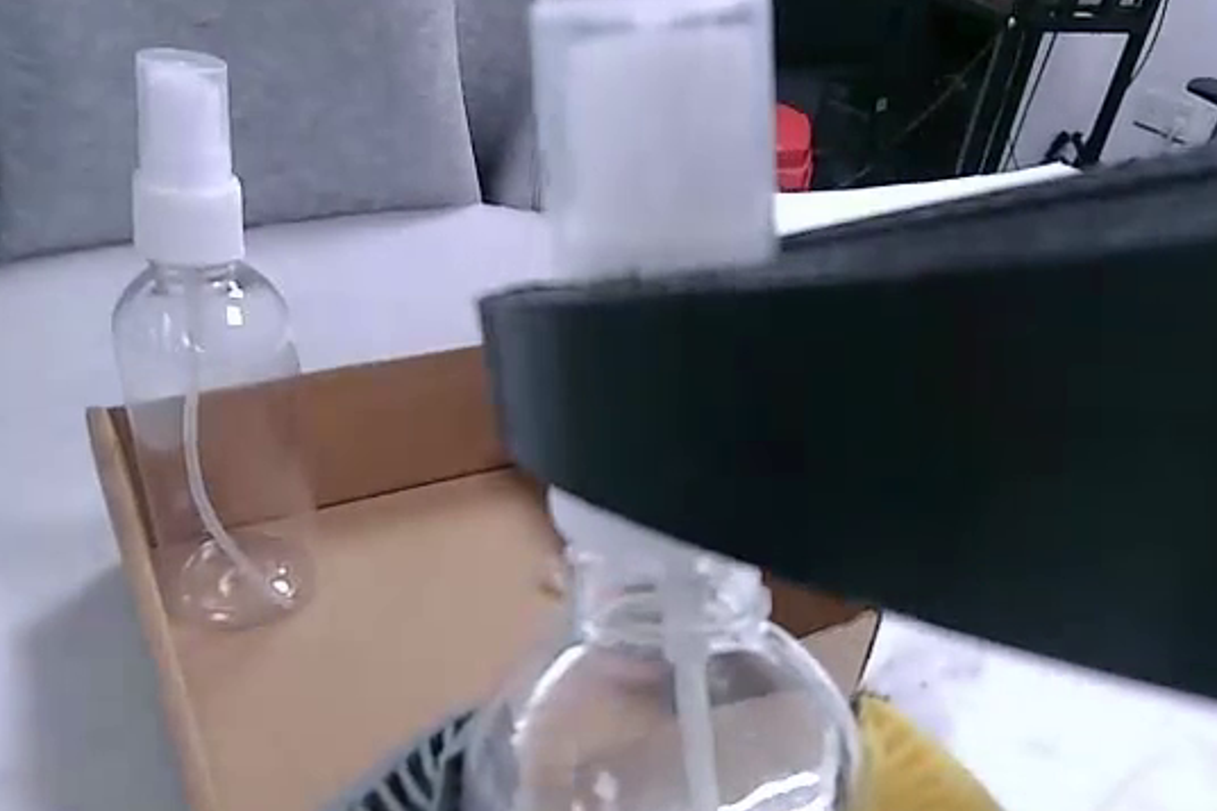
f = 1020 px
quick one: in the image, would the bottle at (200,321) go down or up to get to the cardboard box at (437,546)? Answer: down
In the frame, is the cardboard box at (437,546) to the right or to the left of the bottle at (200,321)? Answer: right
